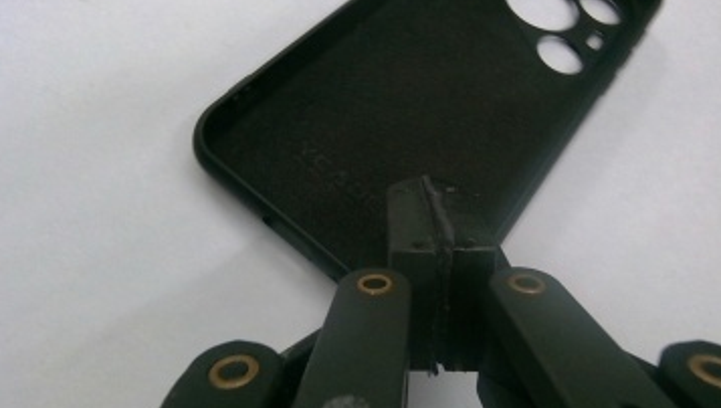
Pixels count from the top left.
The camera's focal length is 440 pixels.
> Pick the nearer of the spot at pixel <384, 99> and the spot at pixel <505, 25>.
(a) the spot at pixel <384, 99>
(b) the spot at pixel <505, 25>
(a) the spot at pixel <384, 99>
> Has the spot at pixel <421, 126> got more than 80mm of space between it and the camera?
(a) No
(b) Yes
(b) Yes
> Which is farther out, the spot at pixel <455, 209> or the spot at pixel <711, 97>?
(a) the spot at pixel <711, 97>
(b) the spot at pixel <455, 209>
(a) the spot at pixel <711, 97>
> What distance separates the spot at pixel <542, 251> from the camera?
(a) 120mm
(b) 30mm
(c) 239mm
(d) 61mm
(a) 120mm
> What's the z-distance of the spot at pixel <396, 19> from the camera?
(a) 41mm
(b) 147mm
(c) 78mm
(b) 147mm
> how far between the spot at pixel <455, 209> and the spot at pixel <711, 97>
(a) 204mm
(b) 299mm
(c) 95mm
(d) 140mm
(d) 140mm
